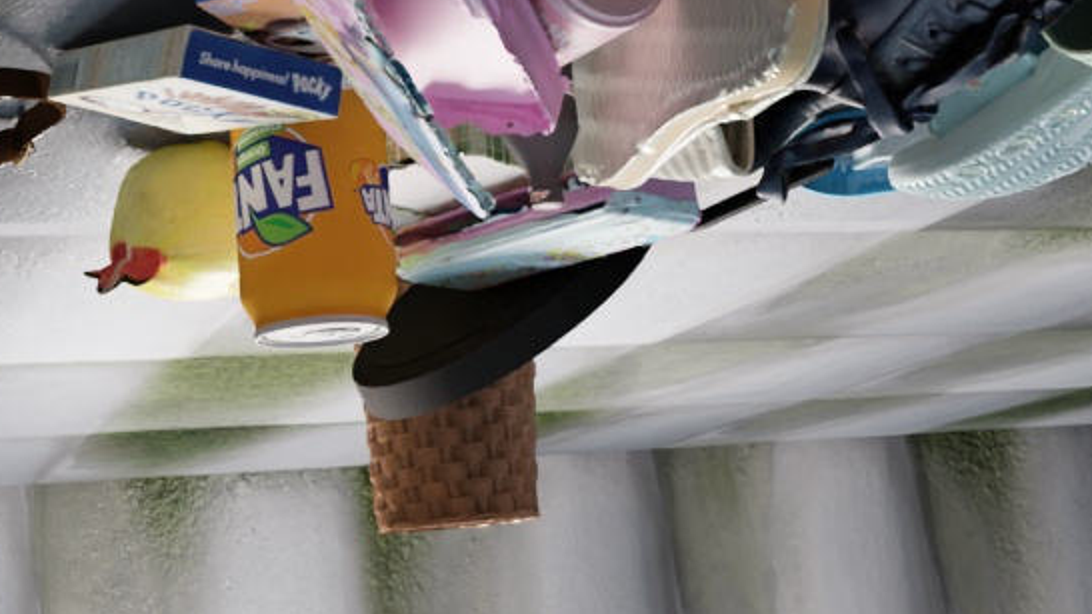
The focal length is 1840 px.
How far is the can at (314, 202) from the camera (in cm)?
93.2
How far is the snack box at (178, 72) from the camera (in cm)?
85.8
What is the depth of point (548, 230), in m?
1.061
